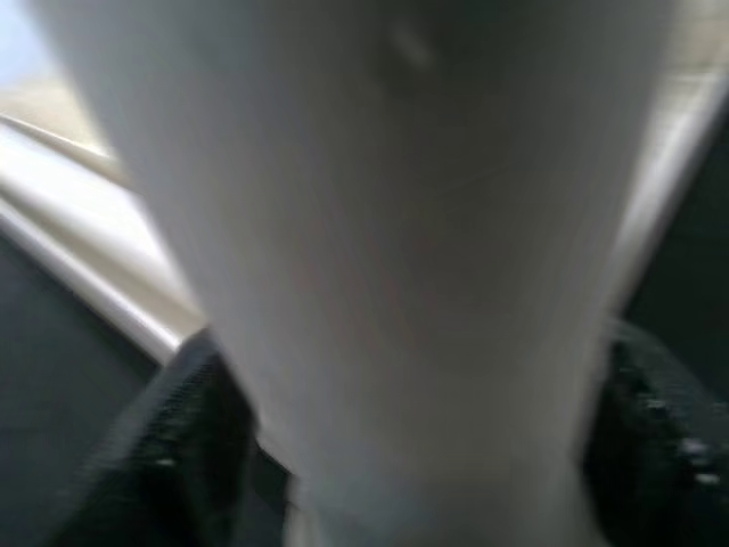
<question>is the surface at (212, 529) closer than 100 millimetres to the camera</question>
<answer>yes</answer>
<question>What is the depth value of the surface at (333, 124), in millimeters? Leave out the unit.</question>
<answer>38</answer>
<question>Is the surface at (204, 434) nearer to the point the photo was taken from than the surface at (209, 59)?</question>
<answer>no</answer>
